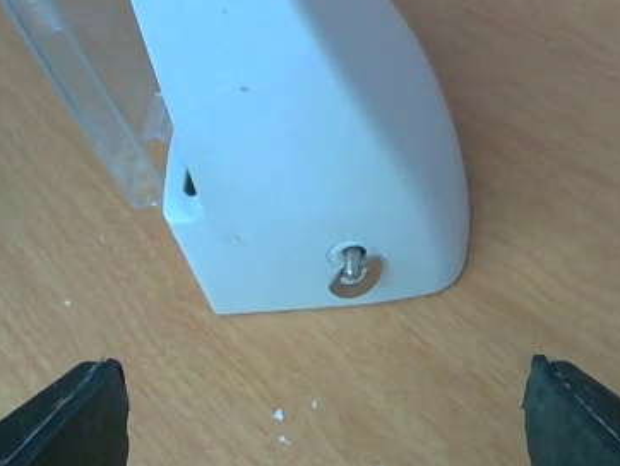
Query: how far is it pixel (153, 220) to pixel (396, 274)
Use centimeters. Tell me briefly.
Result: ~12.9 cm
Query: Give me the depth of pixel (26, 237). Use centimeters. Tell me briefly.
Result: Close to 33.7 cm.
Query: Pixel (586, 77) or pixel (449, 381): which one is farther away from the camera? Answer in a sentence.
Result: It would be pixel (586, 77).
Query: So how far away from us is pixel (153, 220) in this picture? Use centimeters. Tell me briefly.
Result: Approximately 32.1 cm.
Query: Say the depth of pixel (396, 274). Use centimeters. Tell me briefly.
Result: Somewhere near 25.1 cm.
